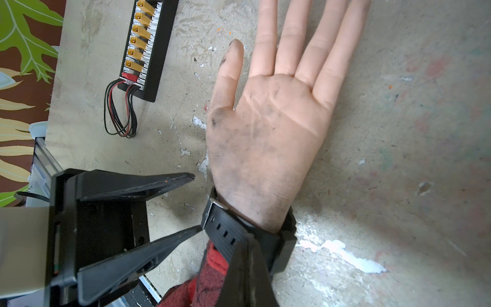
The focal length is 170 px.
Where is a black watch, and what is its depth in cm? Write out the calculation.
Location: (225, 228)
Edges: (201, 220), (295, 245)
Size in the image = sqrt((295 - 201)^2 + (245 - 220)^2) = 97 px
True size: about 6.6 cm
Distance from the camera = focal length * true size / size in the image = 170 * 6.6 / 97 = 11.6 cm
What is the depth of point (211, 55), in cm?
19.8
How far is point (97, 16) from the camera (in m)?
0.32
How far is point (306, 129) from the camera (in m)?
0.11
